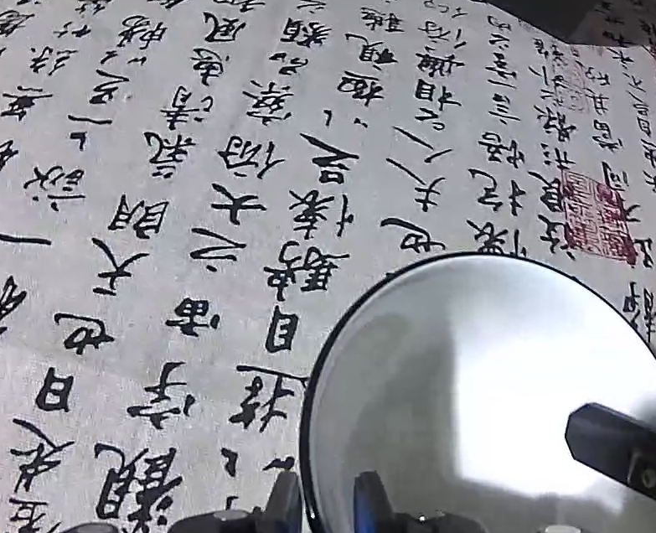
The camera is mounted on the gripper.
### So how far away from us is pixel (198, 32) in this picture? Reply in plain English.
292 millimeters.

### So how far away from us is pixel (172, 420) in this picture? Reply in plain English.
194 millimeters.

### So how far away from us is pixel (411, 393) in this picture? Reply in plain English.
183 millimeters.

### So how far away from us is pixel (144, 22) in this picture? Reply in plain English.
290 millimeters.

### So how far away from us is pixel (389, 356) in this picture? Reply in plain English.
171 millimeters.

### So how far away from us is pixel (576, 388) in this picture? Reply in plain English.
189 millimeters.

